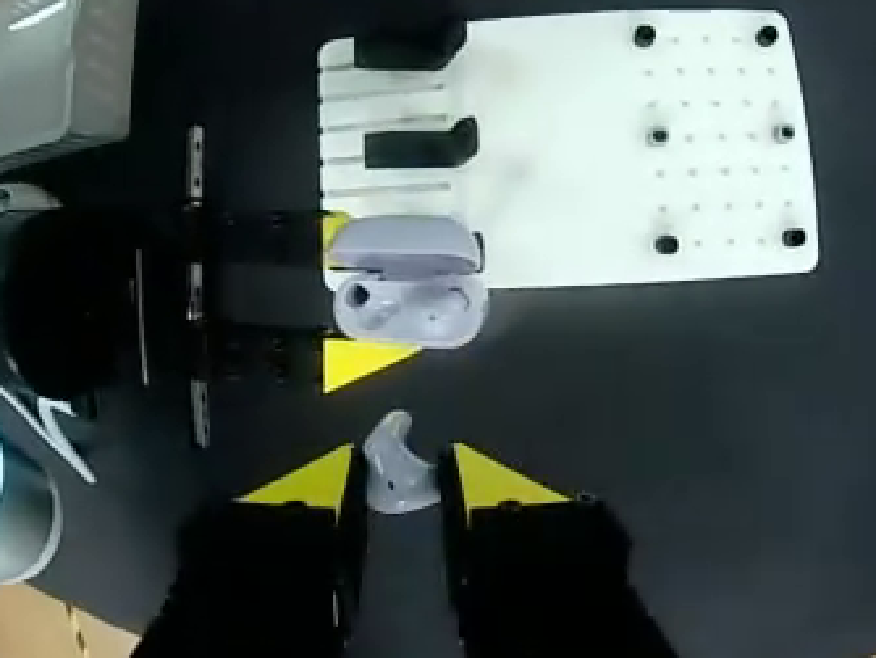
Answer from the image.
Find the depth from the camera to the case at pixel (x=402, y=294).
178mm
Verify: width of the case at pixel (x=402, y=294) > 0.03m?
Yes
